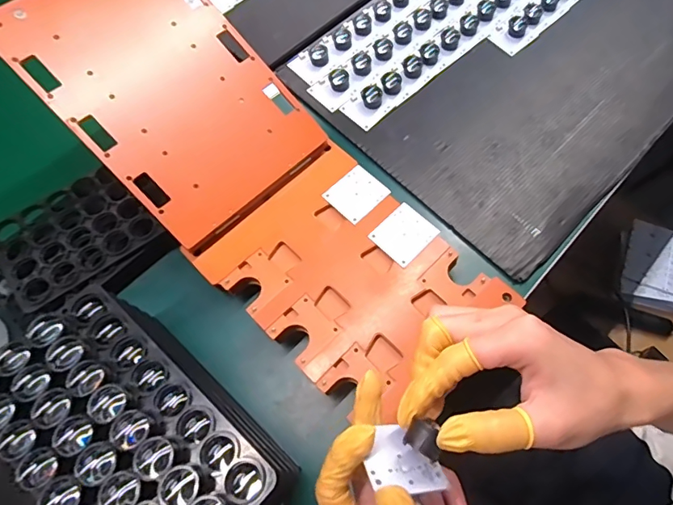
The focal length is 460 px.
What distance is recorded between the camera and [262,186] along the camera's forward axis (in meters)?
0.424

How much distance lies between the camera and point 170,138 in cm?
40.8

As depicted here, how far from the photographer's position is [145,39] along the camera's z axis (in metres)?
0.411

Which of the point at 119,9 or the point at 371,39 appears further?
the point at 371,39

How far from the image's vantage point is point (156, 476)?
0.289 m

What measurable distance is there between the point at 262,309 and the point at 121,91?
21.3cm

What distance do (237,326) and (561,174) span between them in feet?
1.126

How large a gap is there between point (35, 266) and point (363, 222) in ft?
0.928

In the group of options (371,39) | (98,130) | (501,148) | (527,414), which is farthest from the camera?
(371,39)

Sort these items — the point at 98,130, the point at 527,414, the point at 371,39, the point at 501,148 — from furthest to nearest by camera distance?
1. the point at 371,39
2. the point at 501,148
3. the point at 98,130
4. the point at 527,414

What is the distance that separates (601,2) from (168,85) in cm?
48.4

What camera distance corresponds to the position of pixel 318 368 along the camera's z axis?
36.5 centimetres

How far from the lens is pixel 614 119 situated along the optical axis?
45.4 cm

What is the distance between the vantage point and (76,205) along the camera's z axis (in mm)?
456

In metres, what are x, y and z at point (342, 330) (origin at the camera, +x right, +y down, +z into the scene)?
(0.008, 0.062, 0.376)

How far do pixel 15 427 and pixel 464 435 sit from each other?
10.47 inches

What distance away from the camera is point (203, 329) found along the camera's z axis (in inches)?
16.87

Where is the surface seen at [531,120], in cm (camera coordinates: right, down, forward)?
(21.2, -14.3, 46.7)

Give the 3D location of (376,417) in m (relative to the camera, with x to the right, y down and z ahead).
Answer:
(0.026, 0.098, 0.276)

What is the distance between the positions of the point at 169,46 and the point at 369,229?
0.764 ft

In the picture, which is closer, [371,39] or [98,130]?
[98,130]

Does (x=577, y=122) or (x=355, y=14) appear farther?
(x=355, y=14)

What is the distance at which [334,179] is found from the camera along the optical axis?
431 mm
